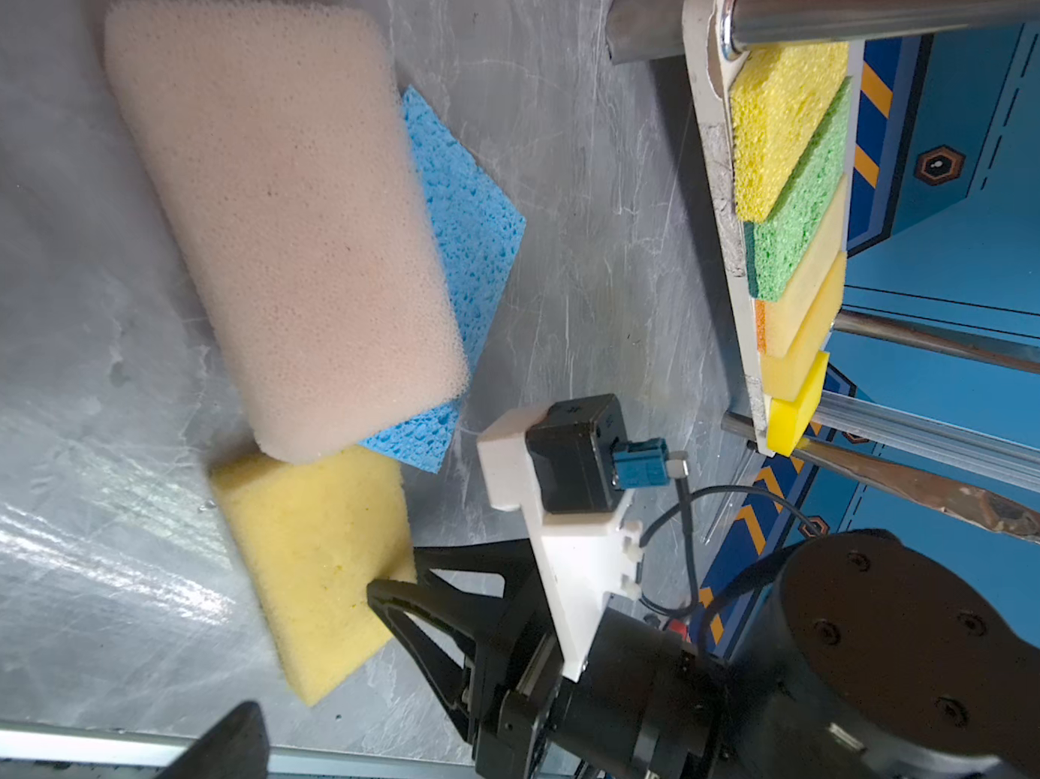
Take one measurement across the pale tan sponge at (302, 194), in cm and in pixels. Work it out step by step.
Physical span ~ 7.3 cm
Edges: (179, 245), (410, 150)
Span in the image = sqrt((410 - 179)**2 + (245 - 150)**2) = 250 px
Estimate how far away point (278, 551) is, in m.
0.193
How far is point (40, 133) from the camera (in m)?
0.128
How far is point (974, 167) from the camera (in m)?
0.545
